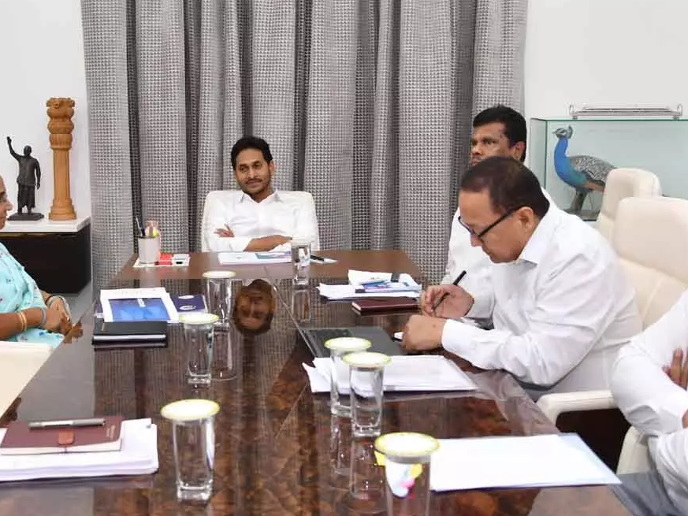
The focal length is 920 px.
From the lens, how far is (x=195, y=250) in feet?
14.0

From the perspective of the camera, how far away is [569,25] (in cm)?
418

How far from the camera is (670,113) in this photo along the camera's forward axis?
422 cm

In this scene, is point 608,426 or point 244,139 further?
point 244,139

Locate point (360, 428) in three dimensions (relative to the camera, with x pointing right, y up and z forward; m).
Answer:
(0.03, -0.27, 1.46)

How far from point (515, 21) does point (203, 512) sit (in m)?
3.30

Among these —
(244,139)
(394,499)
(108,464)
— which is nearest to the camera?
(394,499)

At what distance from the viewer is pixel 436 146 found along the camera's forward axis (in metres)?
4.05

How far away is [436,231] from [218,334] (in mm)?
2215

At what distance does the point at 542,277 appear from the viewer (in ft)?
7.06

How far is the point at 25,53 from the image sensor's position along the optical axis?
4.03 m

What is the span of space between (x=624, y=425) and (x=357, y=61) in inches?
99.0

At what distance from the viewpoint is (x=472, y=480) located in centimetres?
127

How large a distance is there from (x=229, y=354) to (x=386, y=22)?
8.12 feet

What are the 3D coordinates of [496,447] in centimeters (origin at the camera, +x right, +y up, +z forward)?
(23, -29, 140)

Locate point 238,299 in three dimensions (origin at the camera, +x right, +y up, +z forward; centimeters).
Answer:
(-29, -11, 251)

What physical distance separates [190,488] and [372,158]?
307 centimetres

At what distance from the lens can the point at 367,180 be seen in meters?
4.29

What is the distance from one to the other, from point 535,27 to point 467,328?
259 cm

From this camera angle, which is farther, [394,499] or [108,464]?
[108,464]

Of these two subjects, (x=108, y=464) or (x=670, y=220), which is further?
(x=670, y=220)

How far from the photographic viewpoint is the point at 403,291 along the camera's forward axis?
2.58 m

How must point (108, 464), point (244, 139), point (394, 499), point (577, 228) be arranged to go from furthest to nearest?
1. point (244, 139)
2. point (577, 228)
3. point (108, 464)
4. point (394, 499)
